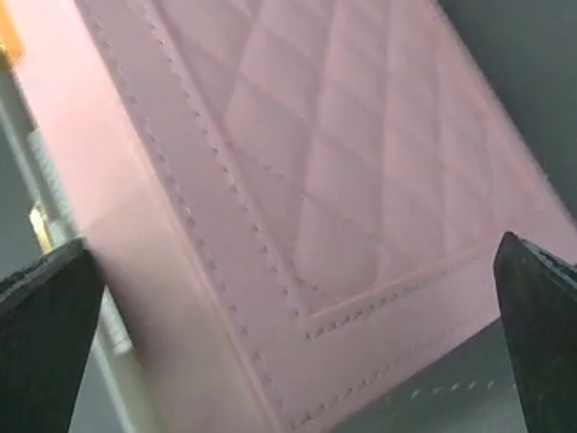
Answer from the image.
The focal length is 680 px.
depth to the spot at x=82, y=120	14.3 cm
camera depth of the spot at x=191, y=78	15.7 cm
sensor-to-spot at x=543, y=385 distance	12.3 cm
